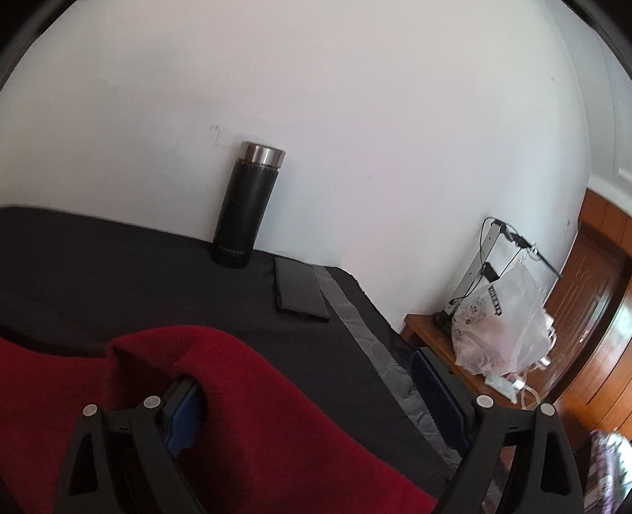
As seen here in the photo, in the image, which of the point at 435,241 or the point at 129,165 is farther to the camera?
the point at 435,241

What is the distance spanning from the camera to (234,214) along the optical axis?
35.2cm

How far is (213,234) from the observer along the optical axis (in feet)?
1.36

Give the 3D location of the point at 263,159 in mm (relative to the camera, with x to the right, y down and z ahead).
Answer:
(-76, -141, 334)

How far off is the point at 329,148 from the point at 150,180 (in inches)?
12.41

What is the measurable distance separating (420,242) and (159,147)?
0.60 metres

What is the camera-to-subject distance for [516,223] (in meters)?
0.74

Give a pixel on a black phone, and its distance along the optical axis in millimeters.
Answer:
(298, 290), 381 millimeters

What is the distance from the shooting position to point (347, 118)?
39.8 cm

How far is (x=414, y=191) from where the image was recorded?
0.51m

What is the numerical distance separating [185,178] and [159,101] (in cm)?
14.6

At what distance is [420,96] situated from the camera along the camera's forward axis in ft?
1.35

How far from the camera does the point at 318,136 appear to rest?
399 mm

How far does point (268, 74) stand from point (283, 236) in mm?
300

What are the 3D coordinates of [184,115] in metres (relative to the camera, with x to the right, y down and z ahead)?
(-0.205, -0.228, 0.306)

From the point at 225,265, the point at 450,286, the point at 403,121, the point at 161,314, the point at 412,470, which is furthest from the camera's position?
the point at 450,286

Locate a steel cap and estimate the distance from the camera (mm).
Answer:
[262,154], 332 mm

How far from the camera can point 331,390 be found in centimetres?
23.2

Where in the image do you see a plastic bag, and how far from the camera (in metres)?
(500, 318), 0.505 metres

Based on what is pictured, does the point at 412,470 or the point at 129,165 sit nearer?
the point at 412,470
